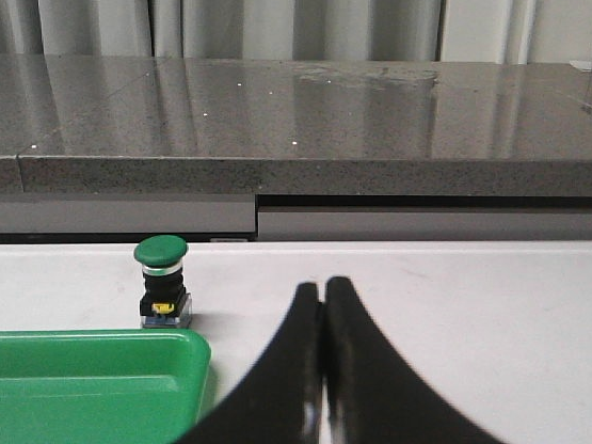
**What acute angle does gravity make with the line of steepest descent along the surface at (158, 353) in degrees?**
23

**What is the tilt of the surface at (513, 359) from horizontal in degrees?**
0

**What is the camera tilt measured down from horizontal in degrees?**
27

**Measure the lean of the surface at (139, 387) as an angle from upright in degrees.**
89

